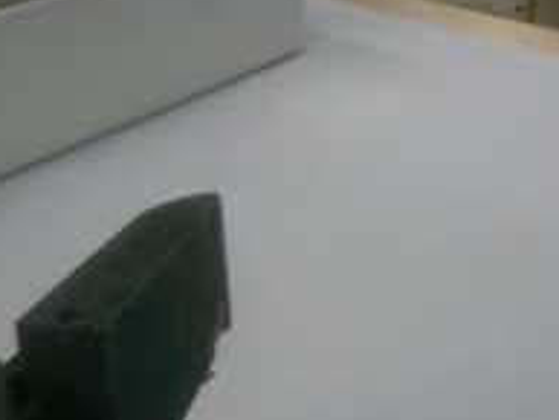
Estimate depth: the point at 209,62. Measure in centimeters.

roughly 46.2 cm

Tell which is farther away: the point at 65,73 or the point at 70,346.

the point at 65,73

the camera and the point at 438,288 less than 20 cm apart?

nope

